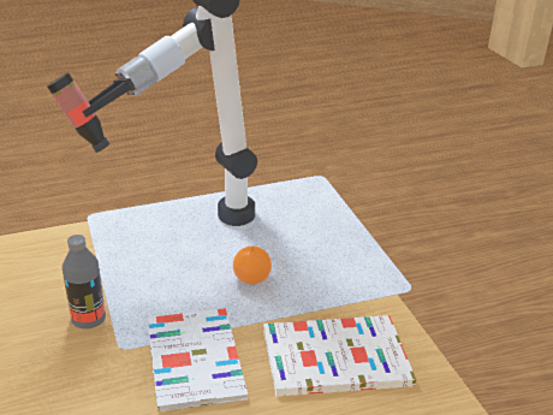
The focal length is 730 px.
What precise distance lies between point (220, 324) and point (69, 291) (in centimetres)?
26.8

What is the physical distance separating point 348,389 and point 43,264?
0.650 m

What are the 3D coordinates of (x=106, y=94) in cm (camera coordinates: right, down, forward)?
(-29.2, -19.5, 124.4)

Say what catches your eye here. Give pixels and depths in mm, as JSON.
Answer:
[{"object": "bottle", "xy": [75, 110], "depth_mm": 1227}, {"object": "book", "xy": [195, 360], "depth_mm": 1197}]

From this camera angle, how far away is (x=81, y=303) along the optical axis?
1236 mm

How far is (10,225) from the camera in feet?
8.473

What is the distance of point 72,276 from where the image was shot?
120.4cm

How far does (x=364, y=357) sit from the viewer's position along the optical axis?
1.213 meters

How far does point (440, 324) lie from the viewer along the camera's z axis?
87.22 inches

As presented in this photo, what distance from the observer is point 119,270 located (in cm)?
141.1

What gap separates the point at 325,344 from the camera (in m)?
1.235

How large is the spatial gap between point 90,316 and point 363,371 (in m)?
0.473

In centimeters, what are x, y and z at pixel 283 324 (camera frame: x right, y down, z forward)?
(1.1, 20.2, 127.4)

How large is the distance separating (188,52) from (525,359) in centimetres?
135.4

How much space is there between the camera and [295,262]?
144.6 centimetres
